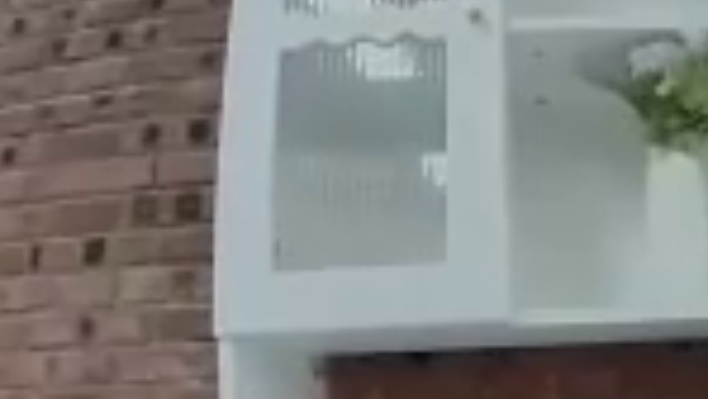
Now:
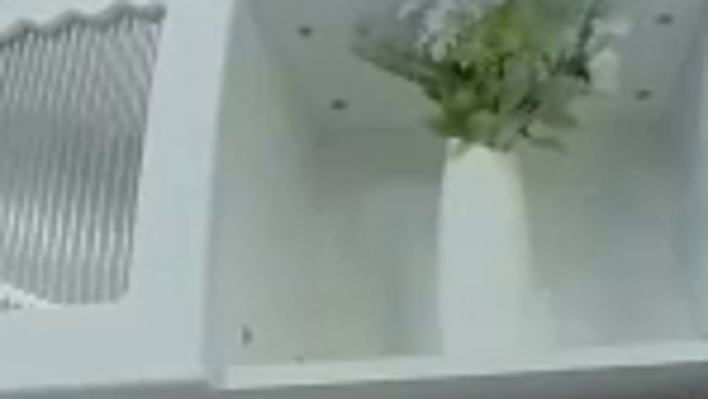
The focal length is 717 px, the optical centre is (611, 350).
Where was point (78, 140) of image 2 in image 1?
[375, 138]
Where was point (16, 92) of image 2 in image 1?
[317, 98]
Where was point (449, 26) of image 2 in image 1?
[667, 70]
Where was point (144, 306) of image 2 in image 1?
[455, 270]
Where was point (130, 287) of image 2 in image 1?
[444, 256]
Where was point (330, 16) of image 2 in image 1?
[563, 46]
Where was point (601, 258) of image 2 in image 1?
out of view
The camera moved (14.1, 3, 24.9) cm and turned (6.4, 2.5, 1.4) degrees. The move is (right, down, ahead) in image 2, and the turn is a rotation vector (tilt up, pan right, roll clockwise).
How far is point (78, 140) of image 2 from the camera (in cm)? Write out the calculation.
In image 1: (375, 138)
Lens distortion: too large to triangulate
Depth: about 46.8 cm
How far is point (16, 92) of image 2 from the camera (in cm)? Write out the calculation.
In image 1: (317, 98)
Lens distortion: too large to triangulate
Depth: about 47.1 cm
